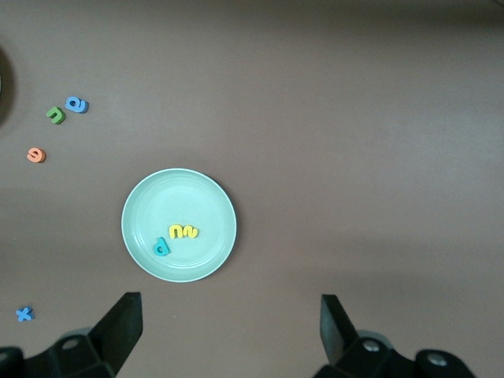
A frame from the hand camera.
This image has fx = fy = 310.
For this image, determine the depth of the blue plate located at [177, 196]. (Unit: centimetres)
53.7 centimetres.
The blue plate located at [177, 196] — how much sideways and how much up or down to line up, in centimetres?
Left 12.0 centimetres and up 0.5 centimetres.
